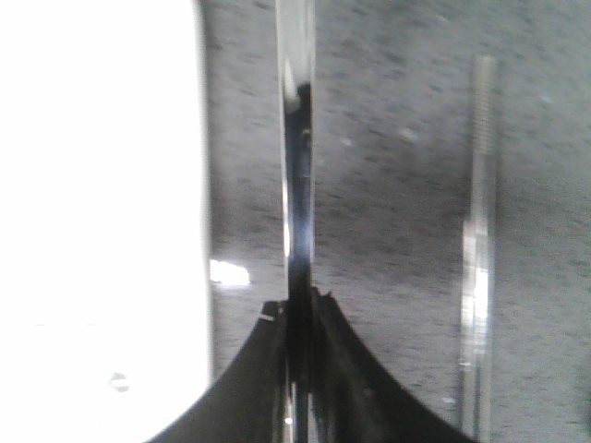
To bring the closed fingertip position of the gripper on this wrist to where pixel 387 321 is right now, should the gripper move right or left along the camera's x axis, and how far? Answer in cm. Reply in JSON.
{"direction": "right", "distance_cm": 4.0}

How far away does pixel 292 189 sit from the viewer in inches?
4.19

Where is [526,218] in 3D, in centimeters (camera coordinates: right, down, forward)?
(10.4, 0.3, 20.4)

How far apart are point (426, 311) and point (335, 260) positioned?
48mm

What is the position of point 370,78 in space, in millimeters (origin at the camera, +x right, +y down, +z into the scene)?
(33, -56, 192)

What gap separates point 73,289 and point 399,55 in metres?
0.170

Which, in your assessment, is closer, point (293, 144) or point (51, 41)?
point (293, 144)

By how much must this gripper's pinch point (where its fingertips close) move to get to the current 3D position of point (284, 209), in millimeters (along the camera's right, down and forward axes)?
(-6, -32, 81)

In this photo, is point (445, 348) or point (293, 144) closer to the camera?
point (293, 144)

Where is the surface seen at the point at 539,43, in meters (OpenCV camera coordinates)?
(0.104, -0.071, 0.194)

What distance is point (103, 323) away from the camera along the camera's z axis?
0.198 metres

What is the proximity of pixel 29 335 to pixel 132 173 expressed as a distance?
0.084m

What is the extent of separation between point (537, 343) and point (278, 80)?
0.168 meters

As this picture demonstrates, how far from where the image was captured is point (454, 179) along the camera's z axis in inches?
7.86

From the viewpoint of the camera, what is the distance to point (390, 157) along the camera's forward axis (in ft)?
0.646

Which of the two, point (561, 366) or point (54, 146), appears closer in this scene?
point (54, 146)

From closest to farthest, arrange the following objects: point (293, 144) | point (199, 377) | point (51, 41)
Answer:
point (293, 144), point (51, 41), point (199, 377)

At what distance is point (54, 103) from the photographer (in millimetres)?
185

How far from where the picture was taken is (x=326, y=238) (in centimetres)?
20.0

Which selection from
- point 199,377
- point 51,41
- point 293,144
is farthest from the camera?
point 199,377

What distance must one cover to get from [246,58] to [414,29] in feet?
0.232

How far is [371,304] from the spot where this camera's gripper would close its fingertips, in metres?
0.095

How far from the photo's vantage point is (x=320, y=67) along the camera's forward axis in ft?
0.624

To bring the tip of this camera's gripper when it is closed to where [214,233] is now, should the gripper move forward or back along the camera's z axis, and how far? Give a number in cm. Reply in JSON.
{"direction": "forward", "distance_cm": 8.1}

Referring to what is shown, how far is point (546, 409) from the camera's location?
0.217 m

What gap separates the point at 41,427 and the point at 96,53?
0.163 metres

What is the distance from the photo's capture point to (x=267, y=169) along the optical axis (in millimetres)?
195
